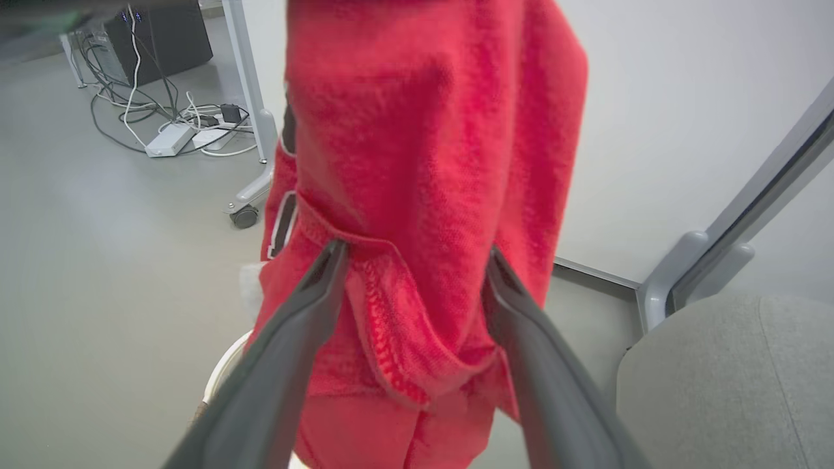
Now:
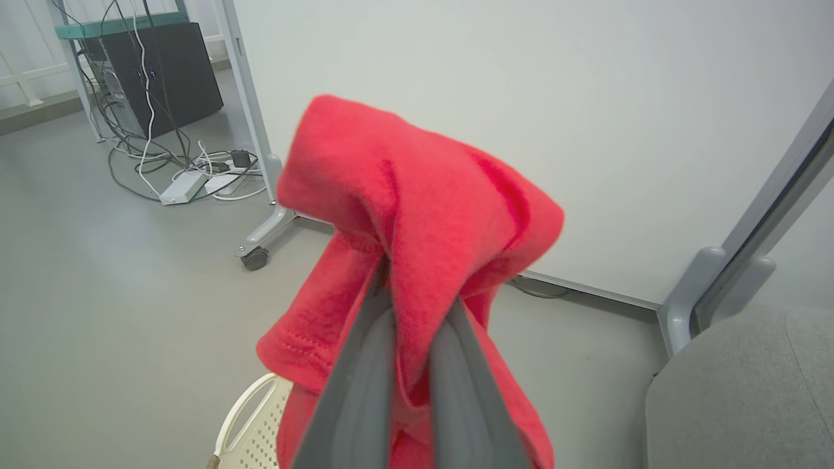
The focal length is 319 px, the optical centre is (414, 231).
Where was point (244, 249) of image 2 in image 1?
[233, 206]
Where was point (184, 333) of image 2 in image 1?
[172, 286]
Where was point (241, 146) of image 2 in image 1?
[231, 100]
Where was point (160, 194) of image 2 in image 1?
[146, 145]
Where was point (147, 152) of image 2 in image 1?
[132, 101]
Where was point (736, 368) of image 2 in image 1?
[707, 343]
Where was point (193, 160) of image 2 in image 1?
[180, 112]
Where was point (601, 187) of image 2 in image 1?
[596, 165]
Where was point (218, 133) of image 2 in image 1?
[207, 86]
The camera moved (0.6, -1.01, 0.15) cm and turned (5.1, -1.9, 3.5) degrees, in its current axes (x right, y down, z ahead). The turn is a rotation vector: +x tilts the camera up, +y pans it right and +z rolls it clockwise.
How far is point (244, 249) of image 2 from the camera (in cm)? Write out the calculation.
Match in image 1: (233, 206)
Lens distortion: small
Without the rotation = (233, 206) rotated by (-5.1, 1.9, -3.5) degrees = (247, 245)
Disparity in y = 245 - 249 = -4 px, too small to triangulate
Depth by eye ~ 78.1 cm
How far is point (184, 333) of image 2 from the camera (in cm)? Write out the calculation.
Match in image 1: (172, 286)
Lens distortion: small
Without the rotation = (172, 286) rotated by (-5.1, 1.9, -3.5) degrees = (188, 329)
Disparity in x = 188 - 184 = 4 px, too small to triangulate
Depth by eye ~ 66.5 cm
